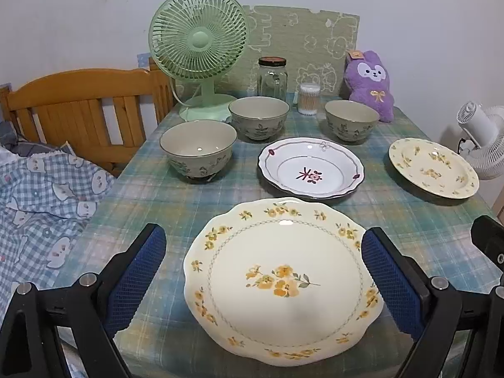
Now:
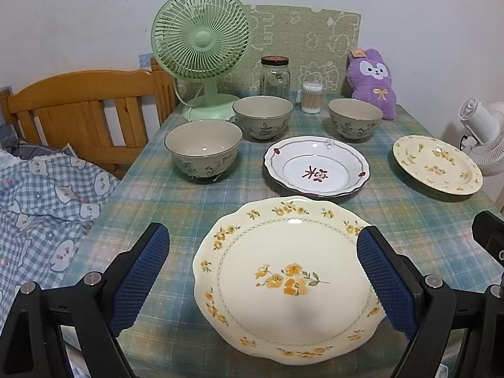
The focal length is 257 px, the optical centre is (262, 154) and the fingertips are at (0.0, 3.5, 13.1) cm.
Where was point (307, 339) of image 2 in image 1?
[295, 340]
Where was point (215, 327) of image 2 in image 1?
[203, 326]
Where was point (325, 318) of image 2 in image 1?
[315, 320]
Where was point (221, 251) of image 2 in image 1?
[213, 251]
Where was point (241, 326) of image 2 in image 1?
[230, 326]
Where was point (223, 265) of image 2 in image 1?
[214, 265]
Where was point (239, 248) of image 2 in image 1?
[231, 248]
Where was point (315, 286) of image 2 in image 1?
[305, 288]
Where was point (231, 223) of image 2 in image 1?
[223, 223]
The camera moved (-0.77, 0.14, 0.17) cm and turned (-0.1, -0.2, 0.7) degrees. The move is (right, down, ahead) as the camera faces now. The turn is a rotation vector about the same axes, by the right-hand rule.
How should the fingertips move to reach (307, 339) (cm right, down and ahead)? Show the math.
Match in image 1: (295, 340)
Lens distortion: too large to triangulate
Depth by eye ≈ 19.0 cm
Right of the camera ≈ 4.2 cm
Down from the camera ≈ 17.1 cm
From the fingertips = (right, down, depth) - fingertips = (4.2, 17.1, 19.0) - (0.0, 3.5, 13.1) = (4.2, 13.6, 5.9) cm
Is that point where the fingertips would close? no
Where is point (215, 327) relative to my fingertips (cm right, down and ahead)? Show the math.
Match in image 1: (203, 326)
Lens distortion: too large to triangulate
Depth by eye ≈ 18.3 cm
Right of the camera ≈ -4.1 cm
Down from the camera ≈ 15.0 cm
From the fingertips = (right, down, depth) - fingertips = (-4.1, 15.0, 18.3) - (0.0, 3.5, 13.1) = (-4.1, 11.5, 5.2) cm
Is that point where the fingertips would close? no
